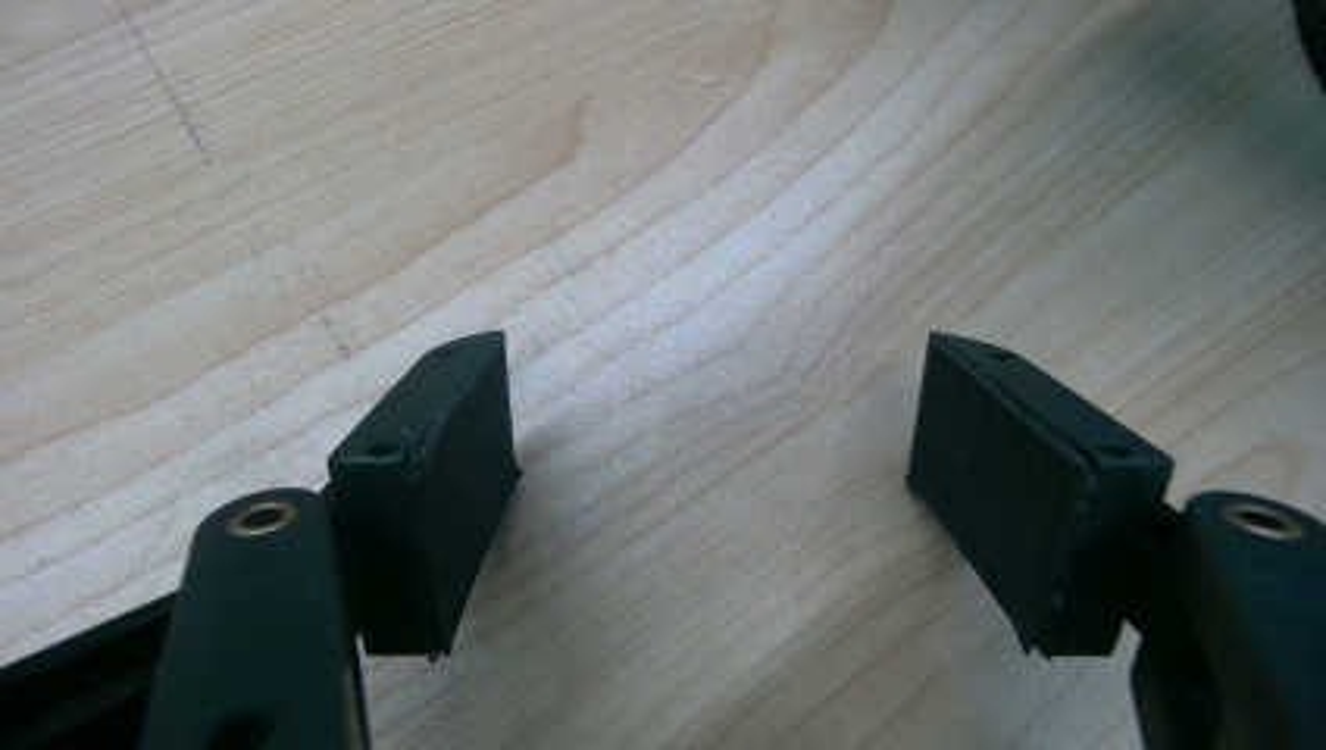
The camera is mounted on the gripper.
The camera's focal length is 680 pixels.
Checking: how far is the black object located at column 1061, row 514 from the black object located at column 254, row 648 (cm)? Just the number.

8.6

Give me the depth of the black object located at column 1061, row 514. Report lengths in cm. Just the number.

7.8

